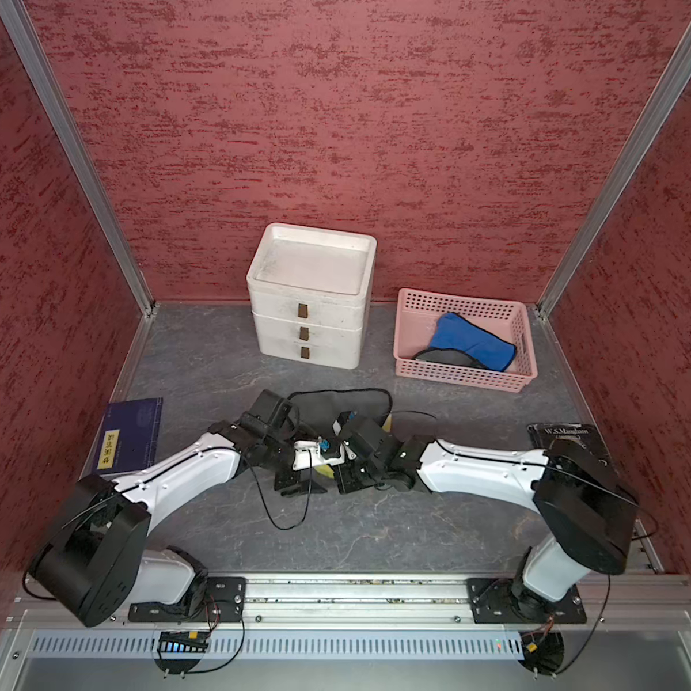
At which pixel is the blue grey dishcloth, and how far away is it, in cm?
(456, 340), 114.1 cm
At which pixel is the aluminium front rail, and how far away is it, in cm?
(273, 602), 76.7 cm
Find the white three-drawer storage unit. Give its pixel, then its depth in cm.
(310, 287), 92.7 cm
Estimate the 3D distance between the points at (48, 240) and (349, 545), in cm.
85.4
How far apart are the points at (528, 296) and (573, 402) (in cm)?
35.7
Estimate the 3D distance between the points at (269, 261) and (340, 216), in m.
0.215
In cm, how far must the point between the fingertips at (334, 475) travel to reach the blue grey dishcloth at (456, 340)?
52.0
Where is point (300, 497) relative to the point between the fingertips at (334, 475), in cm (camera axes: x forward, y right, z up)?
1.3, -7.3, -5.0
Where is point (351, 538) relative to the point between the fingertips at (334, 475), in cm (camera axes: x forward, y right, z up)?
-3.8, 3.3, -11.1
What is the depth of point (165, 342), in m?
1.158
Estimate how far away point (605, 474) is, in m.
0.481
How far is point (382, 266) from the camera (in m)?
1.159
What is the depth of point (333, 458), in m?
0.723
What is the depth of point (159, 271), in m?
1.186
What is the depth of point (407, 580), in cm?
79.0
